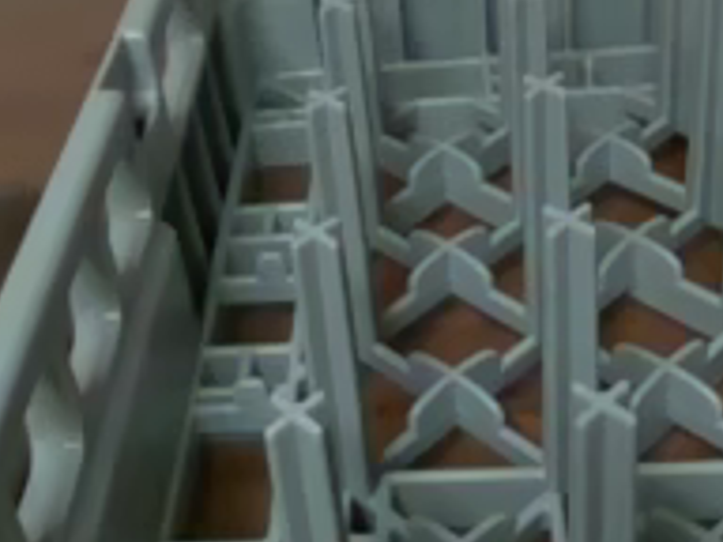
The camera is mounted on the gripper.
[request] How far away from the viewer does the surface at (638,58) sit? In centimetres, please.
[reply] Looks like 44.4 centimetres.
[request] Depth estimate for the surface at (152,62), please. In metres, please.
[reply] Around 0.325 metres.
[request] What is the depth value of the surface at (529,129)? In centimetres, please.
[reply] The depth is 31.6 centimetres.
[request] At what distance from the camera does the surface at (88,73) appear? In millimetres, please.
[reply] Its depth is about 515 millimetres.
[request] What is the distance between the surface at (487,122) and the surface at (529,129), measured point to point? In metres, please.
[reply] approx 0.124 metres
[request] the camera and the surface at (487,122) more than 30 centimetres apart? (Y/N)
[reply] Y.
